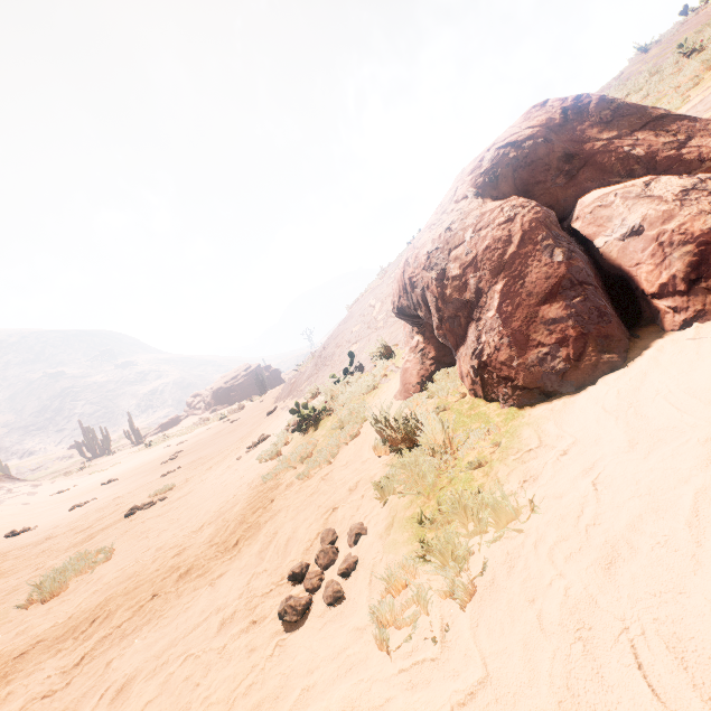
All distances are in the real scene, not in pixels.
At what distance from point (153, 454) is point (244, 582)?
19936mm

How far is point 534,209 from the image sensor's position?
10.5 feet

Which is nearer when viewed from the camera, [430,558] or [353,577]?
[430,558]

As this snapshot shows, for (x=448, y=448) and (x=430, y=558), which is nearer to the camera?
(x=430, y=558)

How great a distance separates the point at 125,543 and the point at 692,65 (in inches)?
501

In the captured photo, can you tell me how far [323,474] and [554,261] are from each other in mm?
3218

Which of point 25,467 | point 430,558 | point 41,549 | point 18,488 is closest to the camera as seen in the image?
point 430,558

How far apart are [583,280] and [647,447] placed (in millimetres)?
1460

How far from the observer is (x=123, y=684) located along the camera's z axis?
2.42 meters

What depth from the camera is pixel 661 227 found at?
262 centimetres

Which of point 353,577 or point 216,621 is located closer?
point 353,577

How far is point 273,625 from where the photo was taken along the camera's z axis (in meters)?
2.28

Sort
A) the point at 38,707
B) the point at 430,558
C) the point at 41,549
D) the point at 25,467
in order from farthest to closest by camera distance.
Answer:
the point at 25,467 > the point at 41,549 > the point at 38,707 > the point at 430,558

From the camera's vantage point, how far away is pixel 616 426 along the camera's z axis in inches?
84.6

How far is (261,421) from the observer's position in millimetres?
12977

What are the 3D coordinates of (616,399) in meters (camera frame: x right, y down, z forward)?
(1.69, 0.28, 2.32)

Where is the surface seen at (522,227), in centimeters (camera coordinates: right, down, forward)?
(145, -111, 311)

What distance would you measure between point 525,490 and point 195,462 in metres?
10.9

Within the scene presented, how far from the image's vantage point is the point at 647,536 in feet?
5.01

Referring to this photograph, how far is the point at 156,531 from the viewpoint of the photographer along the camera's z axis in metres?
5.58

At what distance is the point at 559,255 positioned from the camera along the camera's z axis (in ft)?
9.55

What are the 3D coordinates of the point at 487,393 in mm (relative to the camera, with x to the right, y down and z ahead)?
(1220, 350, 3309)

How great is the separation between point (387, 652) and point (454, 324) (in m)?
2.71
